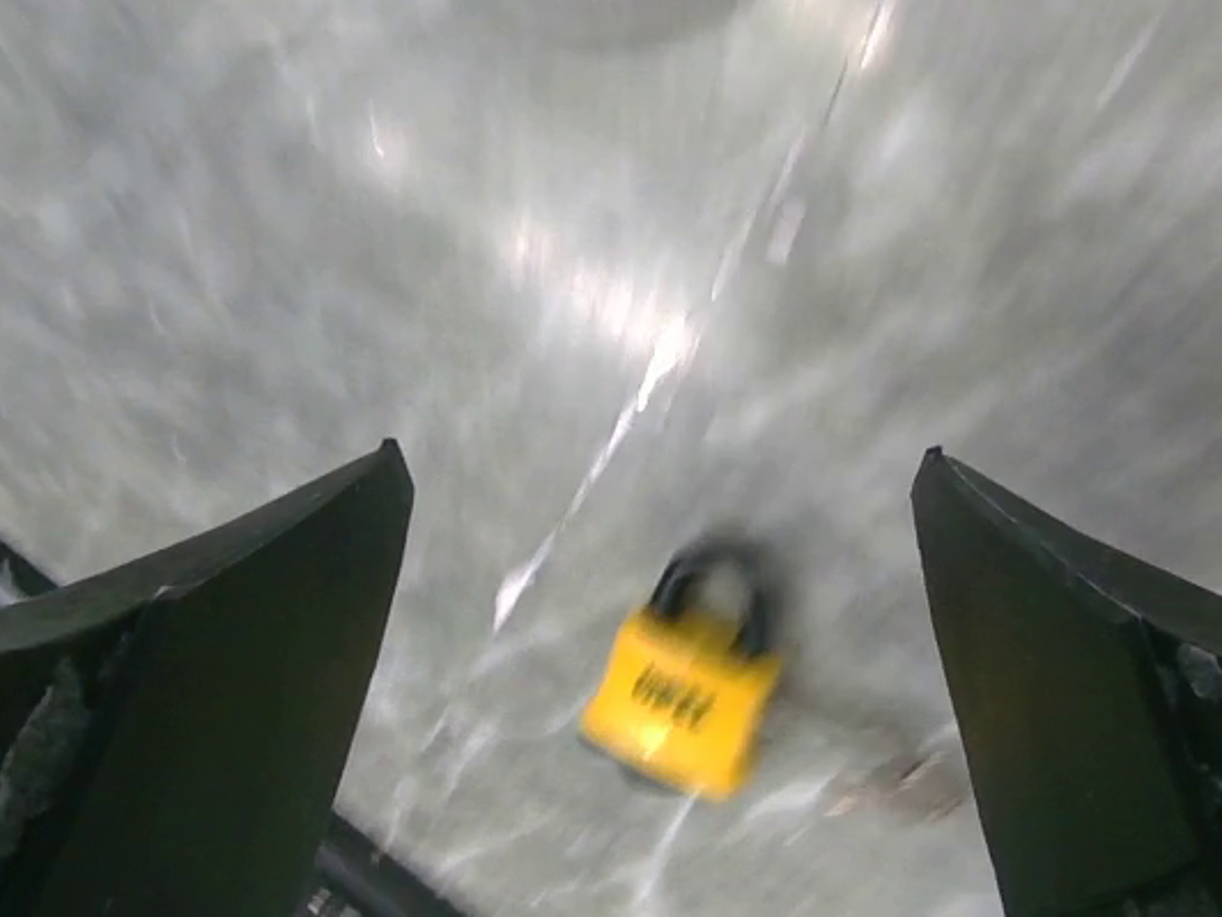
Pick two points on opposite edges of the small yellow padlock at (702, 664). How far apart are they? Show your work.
True size ≈ 4.4 cm
Endpoints: (619, 629), (769, 693)
Size in pixels = sqrt((769 - 619)^2 + (693 - 629)^2) = 163 px
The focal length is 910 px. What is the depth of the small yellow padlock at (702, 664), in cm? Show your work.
Distance = focal length * true size / size in pixels = 910 * 4.4 / 163 = 24.6 cm
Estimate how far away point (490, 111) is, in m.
0.25
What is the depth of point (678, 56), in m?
0.24
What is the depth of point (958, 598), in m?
0.12
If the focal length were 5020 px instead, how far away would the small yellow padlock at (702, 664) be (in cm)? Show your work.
Distance = focal length * true size / size in pixels = 5020 * 4.4 / 163 = 135.5 cm
